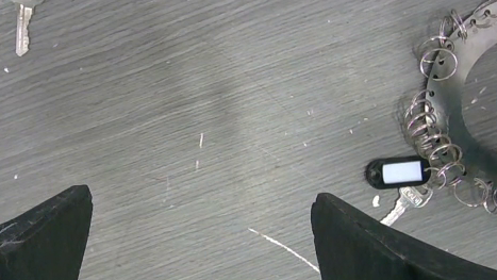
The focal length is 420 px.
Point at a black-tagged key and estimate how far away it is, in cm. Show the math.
Position in the image: (390, 173)
Edge pixels: (365, 175), (428, 169)
Apparent size = √((428 − 365)² + (175 − 169)²) = 63 px
True size ≈ 4.7 cm
Distance from the camera = focal length × true size / apparent size = 420 × 4.7 / 63 = 31.3 cm
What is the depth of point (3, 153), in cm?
28.5
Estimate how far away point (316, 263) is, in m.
0.314
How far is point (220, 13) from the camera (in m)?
0.276
